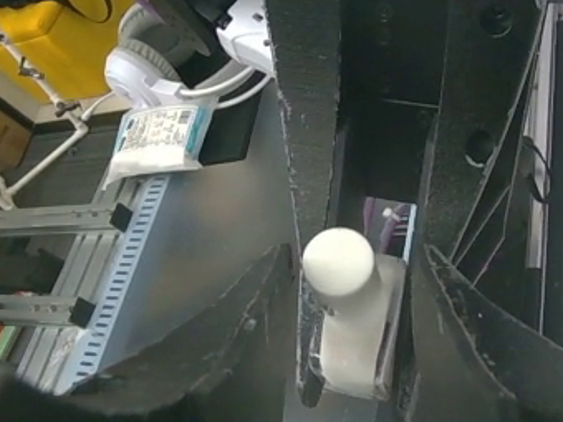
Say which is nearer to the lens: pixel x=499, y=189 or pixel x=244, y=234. Pixel x=499, y=189.
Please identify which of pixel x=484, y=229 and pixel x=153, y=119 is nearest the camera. Pixel x=484, y=229.
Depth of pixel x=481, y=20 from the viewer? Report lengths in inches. 5.8 inches.
